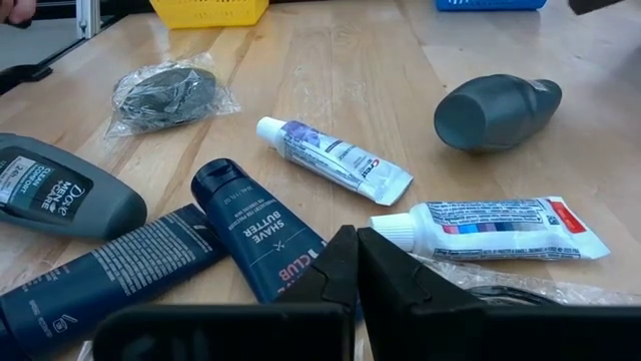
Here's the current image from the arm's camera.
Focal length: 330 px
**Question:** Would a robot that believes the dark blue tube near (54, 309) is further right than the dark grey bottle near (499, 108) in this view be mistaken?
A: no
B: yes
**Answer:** B

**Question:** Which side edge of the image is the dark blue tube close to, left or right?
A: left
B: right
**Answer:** A

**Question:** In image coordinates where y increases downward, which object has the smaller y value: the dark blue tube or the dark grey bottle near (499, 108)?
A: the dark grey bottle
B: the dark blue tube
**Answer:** A

